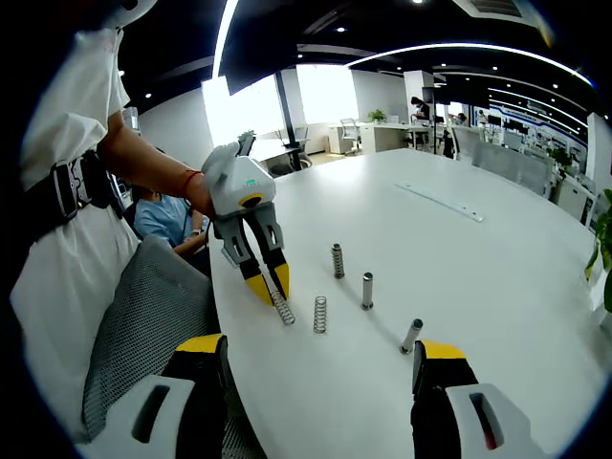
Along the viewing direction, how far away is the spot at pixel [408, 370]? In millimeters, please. 176 mm.
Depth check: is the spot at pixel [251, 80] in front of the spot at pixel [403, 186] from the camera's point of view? No.
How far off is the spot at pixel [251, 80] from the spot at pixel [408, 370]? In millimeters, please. 1267 mm.
